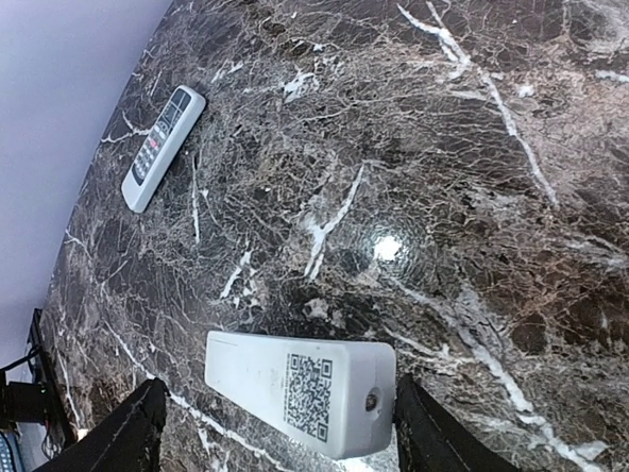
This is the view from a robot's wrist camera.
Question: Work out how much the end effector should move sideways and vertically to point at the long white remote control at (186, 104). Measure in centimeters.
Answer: 8.9 cm left and 4.3 cm up should do it.

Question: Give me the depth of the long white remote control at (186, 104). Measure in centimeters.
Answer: Maybe 32.5 cm.

